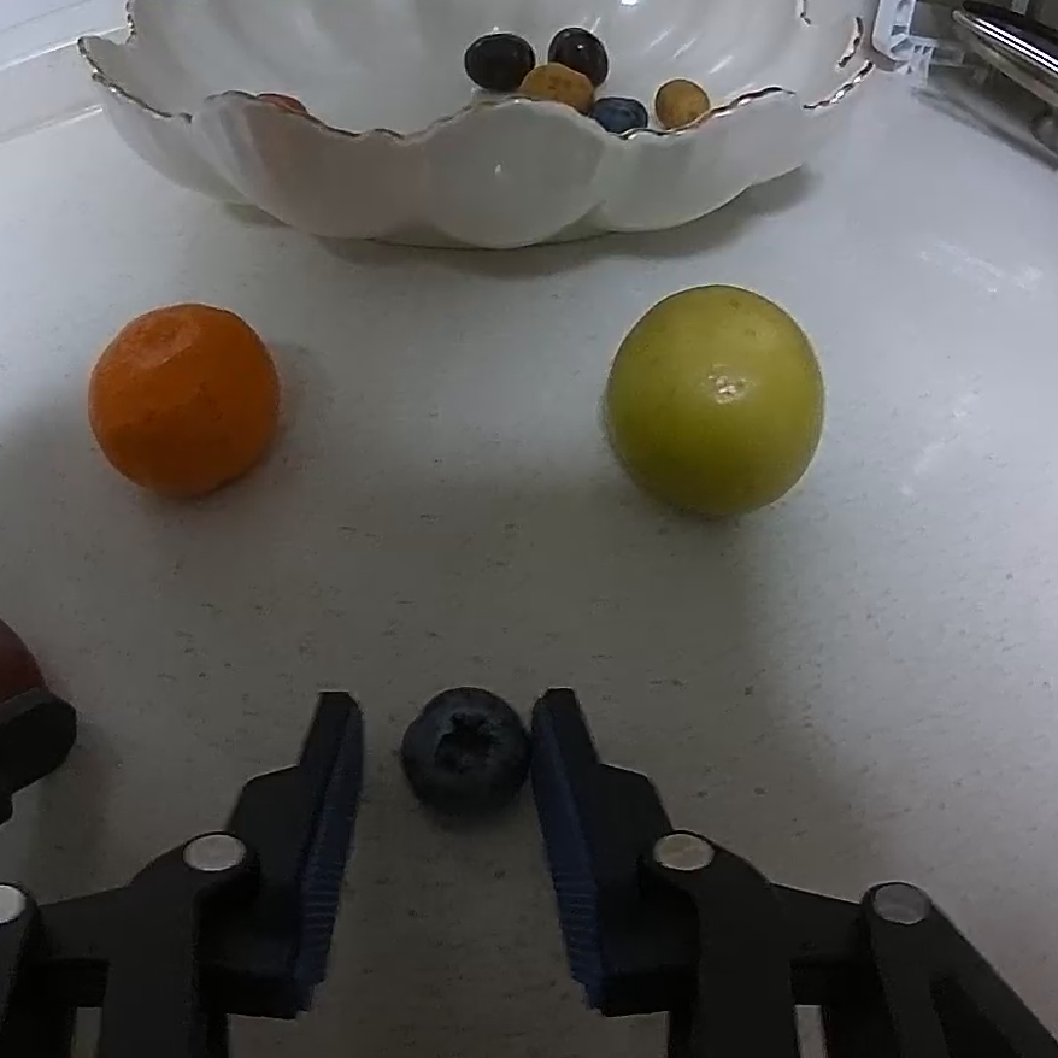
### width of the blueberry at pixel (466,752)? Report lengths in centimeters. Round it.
Approximately 2 centimeters

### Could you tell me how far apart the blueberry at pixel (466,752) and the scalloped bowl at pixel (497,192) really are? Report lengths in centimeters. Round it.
Approximately 12 centimeters

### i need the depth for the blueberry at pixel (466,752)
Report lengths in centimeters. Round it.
Approximately 12 centimeters

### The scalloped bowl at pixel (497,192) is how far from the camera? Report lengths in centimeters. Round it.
Approximately 16 centimeters

